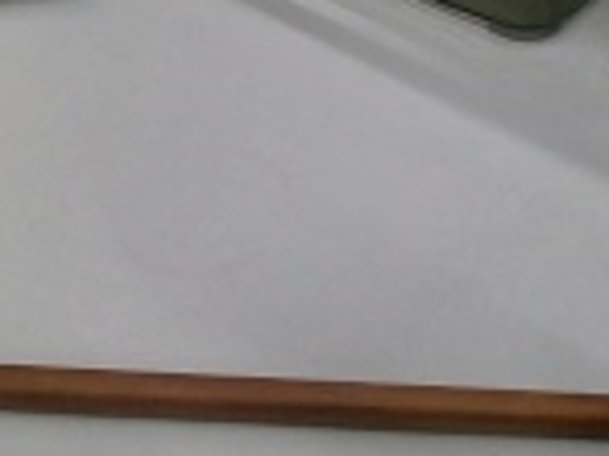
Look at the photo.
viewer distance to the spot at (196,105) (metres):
0.23
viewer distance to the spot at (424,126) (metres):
0.21
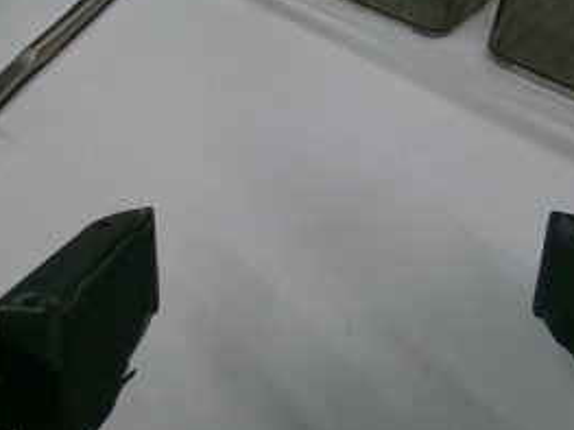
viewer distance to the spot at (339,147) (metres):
0.17
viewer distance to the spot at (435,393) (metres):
0.12
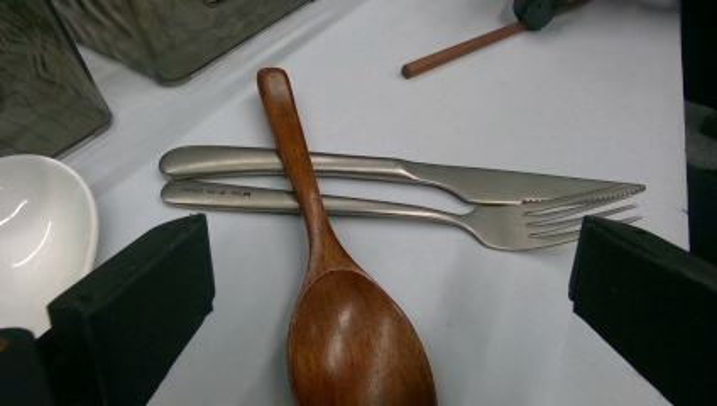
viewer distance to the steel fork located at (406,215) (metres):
0.16
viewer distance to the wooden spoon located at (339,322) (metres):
0.11
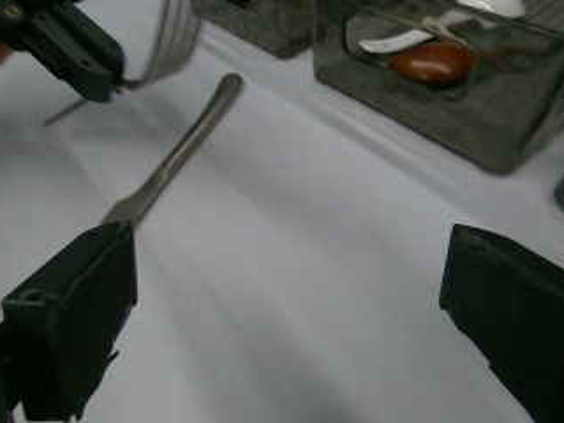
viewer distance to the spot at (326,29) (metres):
0.25
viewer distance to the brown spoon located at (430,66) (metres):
0.25
